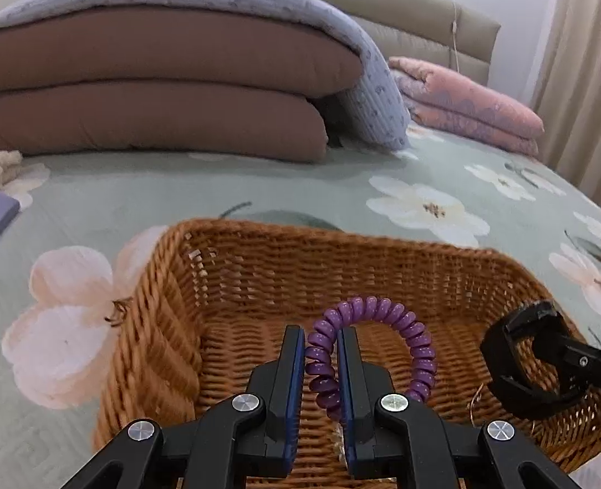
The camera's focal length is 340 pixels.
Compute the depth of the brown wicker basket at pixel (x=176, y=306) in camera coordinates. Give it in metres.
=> 0.180 metres
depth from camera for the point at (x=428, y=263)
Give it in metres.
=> 0.250 metres
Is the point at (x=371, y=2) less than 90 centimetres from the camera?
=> nope
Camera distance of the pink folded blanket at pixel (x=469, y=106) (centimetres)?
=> 104.1 centimetres
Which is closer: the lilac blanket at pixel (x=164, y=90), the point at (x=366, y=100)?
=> the lilac blanket at pixel (x=164, y=90)
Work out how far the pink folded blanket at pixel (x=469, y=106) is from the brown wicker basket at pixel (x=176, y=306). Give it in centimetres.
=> 120.9 centimetres
